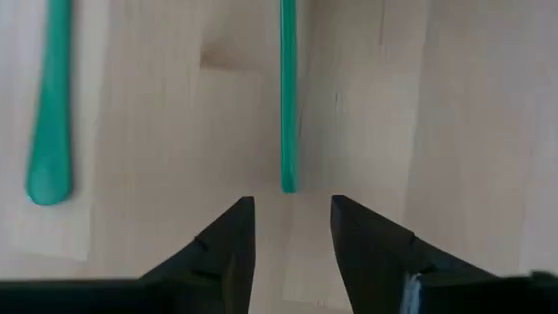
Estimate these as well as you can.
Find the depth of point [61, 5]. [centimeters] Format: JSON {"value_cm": 14.7}
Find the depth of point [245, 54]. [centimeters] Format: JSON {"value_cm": 14.5}
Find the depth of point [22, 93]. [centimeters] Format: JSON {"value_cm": 15.2}
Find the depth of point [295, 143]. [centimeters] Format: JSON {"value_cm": 14.3}
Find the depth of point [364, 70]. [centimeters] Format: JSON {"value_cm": 14.2}
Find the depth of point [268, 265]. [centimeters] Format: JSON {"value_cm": 14.6}
